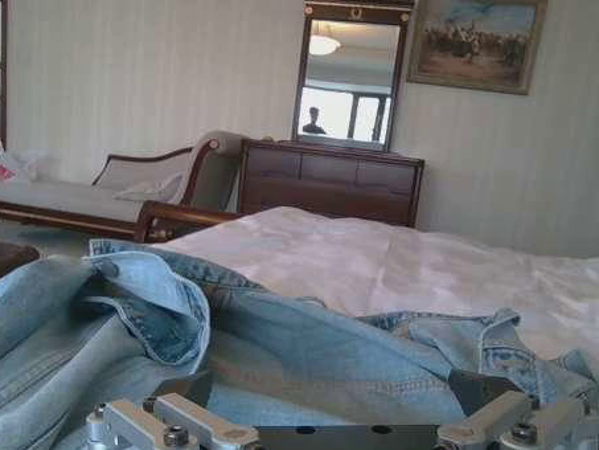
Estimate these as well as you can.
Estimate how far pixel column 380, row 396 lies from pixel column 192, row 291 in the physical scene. 0.208 meters
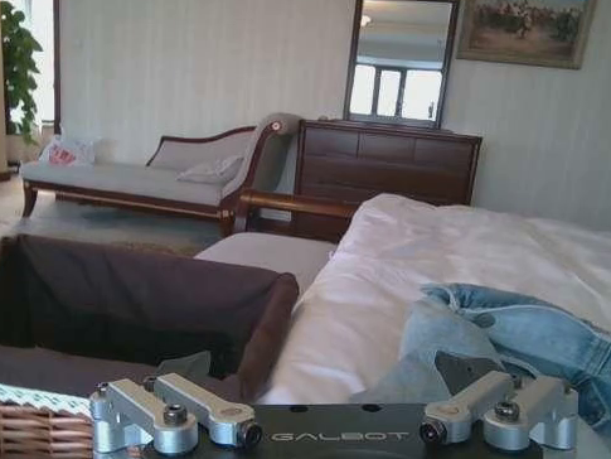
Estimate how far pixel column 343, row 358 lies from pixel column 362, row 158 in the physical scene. 2.867 meters
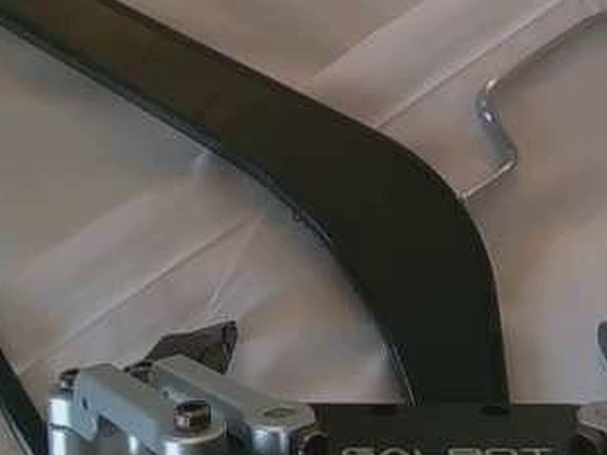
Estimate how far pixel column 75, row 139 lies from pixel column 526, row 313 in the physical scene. 0.149 meters
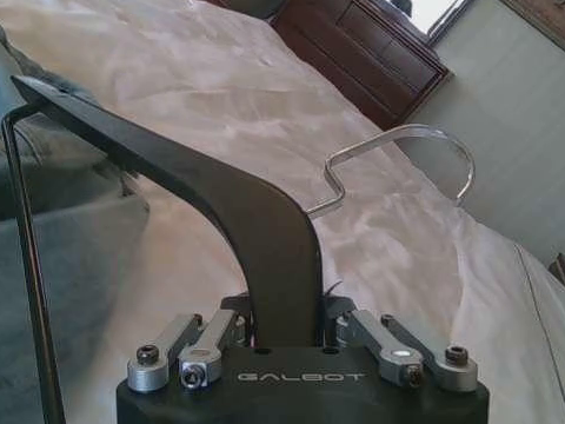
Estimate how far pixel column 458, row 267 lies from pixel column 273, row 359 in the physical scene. 1.010 meters
